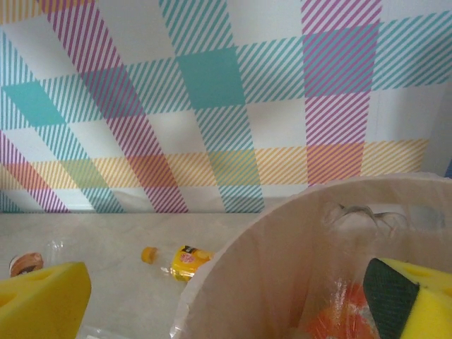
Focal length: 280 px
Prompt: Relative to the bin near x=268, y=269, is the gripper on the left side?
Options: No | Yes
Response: Yes

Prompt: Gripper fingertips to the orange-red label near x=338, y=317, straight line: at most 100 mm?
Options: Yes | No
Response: No

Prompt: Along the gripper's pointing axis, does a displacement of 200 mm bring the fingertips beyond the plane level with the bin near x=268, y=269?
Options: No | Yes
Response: Yes

